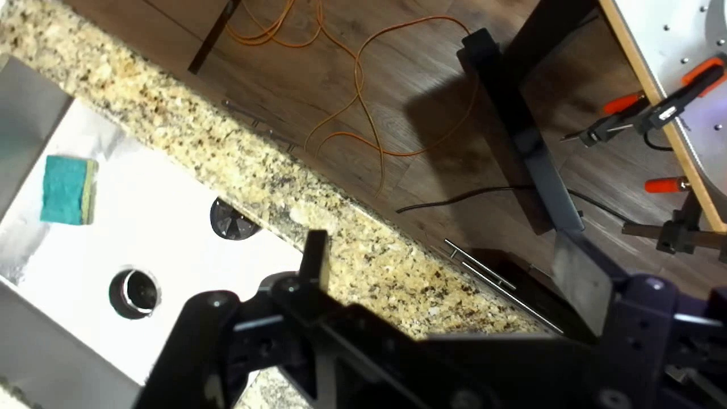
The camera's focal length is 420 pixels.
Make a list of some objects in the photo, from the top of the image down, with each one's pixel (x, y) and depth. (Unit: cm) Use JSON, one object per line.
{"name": "black metal stand", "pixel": [551, 21], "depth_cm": 71.3}
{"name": "black metal stand", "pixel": [208, 44], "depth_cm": 136.5}
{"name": "black metal stand", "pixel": [484, 54], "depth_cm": 123.8}
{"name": "orange black clamp", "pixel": [707, 75], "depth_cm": 43.5}
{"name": "green sponge", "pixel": [68, 182], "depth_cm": 68.1}
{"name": "black sink stopper", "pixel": [226, 221], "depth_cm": 66.0}
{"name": "black metal stand", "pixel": [682, 233], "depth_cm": 52.2}
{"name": "stainless steel sink", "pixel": [117, 284], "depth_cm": 72.0}

